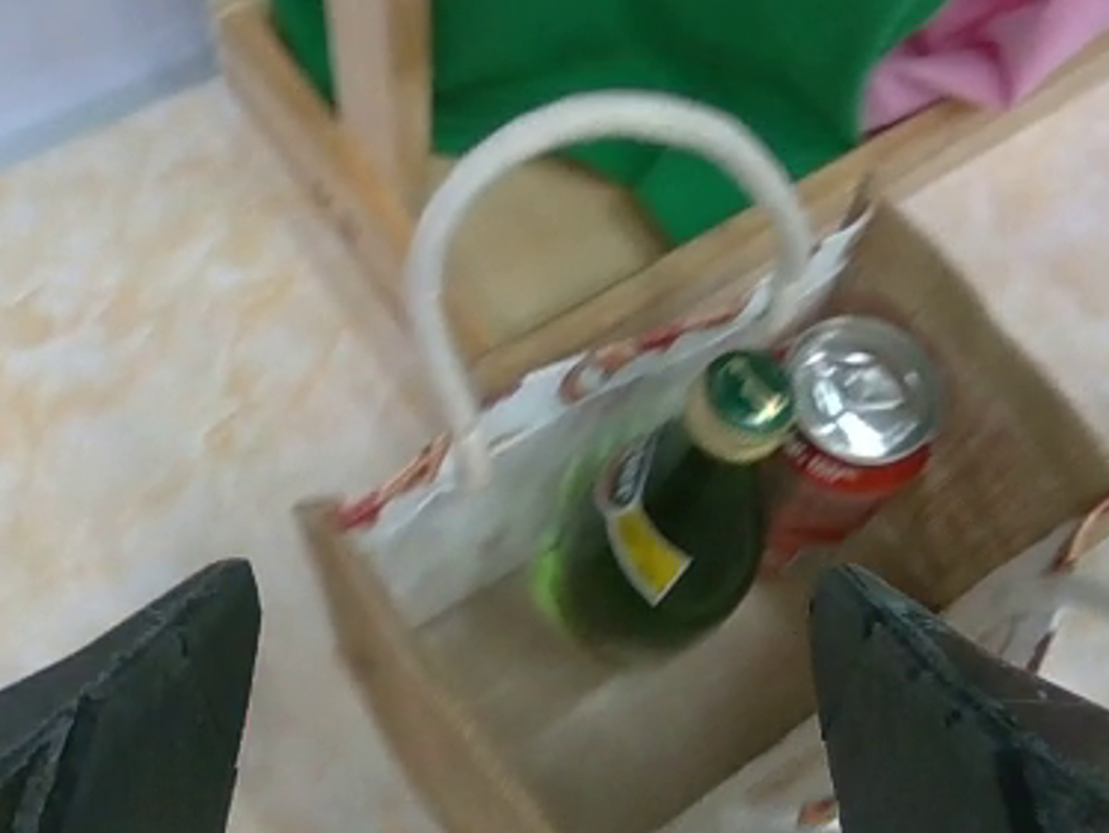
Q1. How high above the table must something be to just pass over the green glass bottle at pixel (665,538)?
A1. It reaches 188 millimetres.

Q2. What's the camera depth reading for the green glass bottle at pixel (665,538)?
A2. Somewhere near 353 millimetres.

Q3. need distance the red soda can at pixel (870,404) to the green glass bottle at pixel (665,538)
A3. Roughly 89 millimetres.

